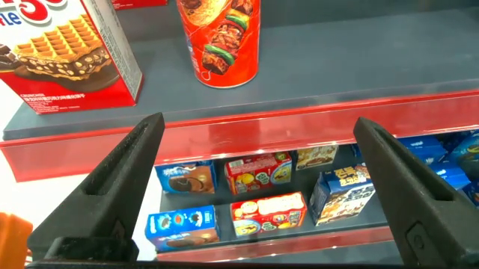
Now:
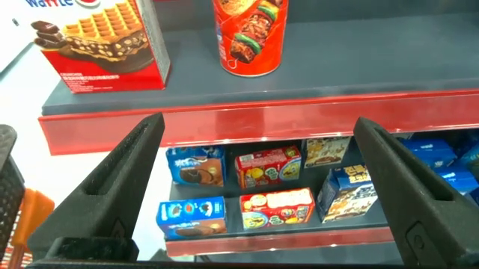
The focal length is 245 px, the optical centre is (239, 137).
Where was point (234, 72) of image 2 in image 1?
[209, 84]
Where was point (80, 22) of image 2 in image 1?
[32, 41]
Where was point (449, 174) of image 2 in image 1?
[440, 171]
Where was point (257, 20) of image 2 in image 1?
[227, 30]
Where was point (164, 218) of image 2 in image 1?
[153, 231]
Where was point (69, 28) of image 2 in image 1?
[21, 47]
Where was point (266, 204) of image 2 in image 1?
[257, 211]
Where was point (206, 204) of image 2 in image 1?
[196, 214]
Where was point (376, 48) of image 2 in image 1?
[357, 51]
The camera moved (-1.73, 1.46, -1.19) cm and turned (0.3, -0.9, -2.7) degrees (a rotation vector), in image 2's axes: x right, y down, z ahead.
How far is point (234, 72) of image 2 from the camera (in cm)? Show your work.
Match in image 1: (209, 84)
Lens distortion: small
With the camera's turn undone = (209, 84) rotated by (-0.3, 0.9, 2.7) degrees = (215, 84)
Parallax in x = 215 - 234 = -19 px
Pixels from centre = 215 - 239 = -24 px
Depth = (focal length * move right - pixels from centre * move ahead) / parallax = (245 * (-1.73) - (-24) * (-1.19)) / (-19) = (-423.85 - 28.56) / (-19) = -452.41 / (-19) = 23.8 cm
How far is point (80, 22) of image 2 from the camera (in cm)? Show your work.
Match in image 1: (32, 41)
Lens distortion: small
With the camera's turn undone = (32, 41) rotated by (-0.3, 0.9, 2.7) degrees = (44, 34)
Parallax in x = 44 - 80 = -36 px
Pixels from centre = 44 - 239 = -195 px
Depth = (focal length * move right - pixels from centre * move ahead) / parallax = (245 * (-1.73) - (-195) * (-1.19)) / (-36) = (-423.85 - 232.05) / (-36) = -655.9 / (-36) = 18.2 cm
